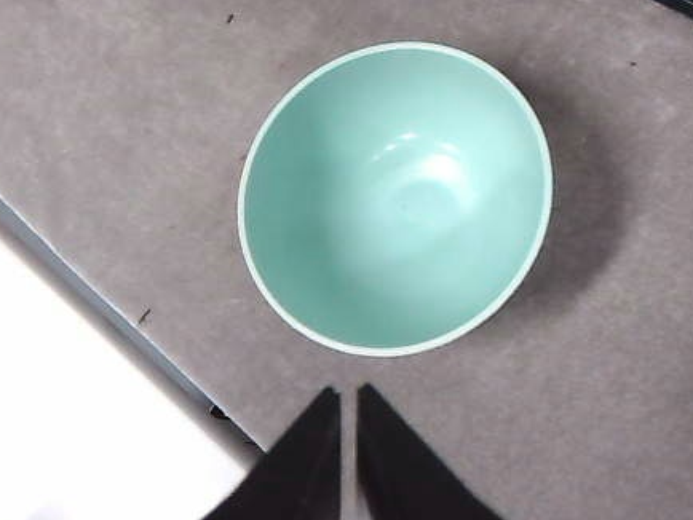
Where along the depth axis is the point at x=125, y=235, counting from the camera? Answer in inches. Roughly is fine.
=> 14
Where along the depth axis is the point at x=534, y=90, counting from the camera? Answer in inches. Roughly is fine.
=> 12
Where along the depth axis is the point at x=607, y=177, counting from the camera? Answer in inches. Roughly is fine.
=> 12
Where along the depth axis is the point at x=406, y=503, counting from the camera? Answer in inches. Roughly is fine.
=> 3
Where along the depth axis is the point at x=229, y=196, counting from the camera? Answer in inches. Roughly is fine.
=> 14
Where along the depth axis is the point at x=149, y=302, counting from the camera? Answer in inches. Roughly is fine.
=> 14
